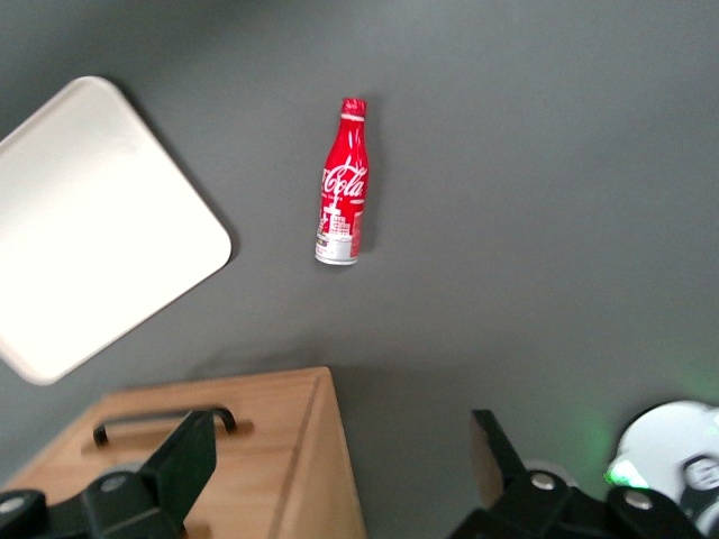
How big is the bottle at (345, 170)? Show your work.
True span ≈ 18.4 cm
Edges: (334, 264), (355, 98)
Apparent span = √((355 − 334)² + (264 − 98)²) = 167 px
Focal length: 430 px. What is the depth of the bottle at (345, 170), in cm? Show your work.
Distance from the camera = focal length × true span ÷ apparent span = 430 × 18.4 ÷ 167 = 47.4 cm
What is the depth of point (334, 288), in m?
0.556
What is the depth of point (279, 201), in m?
0.527
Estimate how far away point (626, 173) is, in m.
0.507
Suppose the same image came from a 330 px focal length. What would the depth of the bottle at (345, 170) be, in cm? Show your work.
Distance from the camera = focal length × true span ÷ apparent span = 330 × 18.4 ÷ 167 = 36.4 cm
